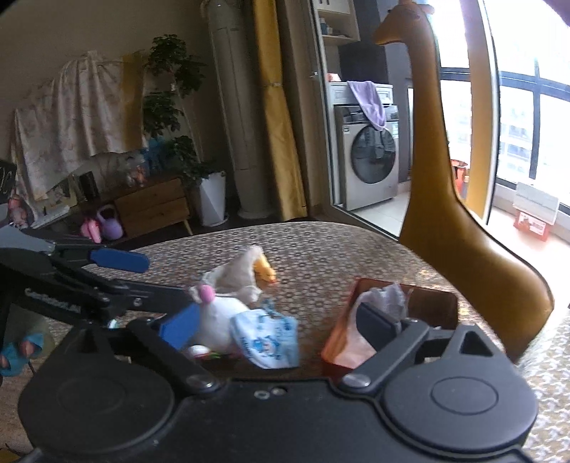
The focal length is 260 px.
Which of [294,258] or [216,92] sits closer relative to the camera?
[294,258]

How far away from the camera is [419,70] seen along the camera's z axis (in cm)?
59.5

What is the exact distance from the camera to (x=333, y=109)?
5.218ft

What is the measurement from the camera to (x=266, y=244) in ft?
2.29

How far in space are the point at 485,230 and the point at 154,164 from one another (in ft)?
6.67

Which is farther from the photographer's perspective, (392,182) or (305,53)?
(392,182)

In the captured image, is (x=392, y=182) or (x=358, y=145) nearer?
(x=358, y=145)

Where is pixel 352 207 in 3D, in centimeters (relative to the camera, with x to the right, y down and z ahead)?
(56.3, -26.8, 197.1)

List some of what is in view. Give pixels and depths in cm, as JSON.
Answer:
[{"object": "pink ear", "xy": [206, 292], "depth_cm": 38.3}, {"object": "red-brown box", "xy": [436, 297], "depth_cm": 36.9}, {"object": "yellow beak", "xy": [264, 270], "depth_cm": 55.7}, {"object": "blue-and-white packet", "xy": [267, 337], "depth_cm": 38.0}]

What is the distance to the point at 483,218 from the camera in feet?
2.56

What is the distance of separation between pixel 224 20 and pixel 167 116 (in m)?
0.80

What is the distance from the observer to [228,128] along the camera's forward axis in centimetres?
171.9

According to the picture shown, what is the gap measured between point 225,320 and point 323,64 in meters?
1.60

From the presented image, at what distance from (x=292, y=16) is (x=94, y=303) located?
180.3cm

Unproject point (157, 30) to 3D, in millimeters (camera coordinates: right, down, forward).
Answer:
(-888, -1557, 1313)

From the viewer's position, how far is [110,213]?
1618 millimetres

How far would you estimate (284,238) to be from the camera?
711mm

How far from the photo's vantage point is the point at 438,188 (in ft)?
2.35
